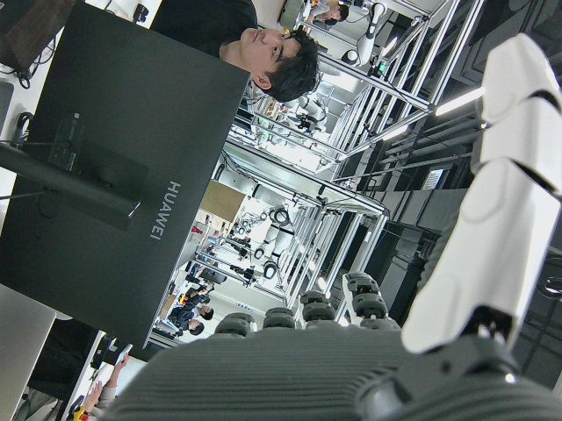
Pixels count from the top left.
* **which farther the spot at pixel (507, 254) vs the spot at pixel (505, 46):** spot at pixel (505, 46)
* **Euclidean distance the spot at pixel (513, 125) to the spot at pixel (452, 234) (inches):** 1.3
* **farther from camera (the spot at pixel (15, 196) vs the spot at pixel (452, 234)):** spot at pixel (15, 196)
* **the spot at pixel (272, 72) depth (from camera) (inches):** 48.4
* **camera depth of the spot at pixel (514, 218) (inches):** 3.5
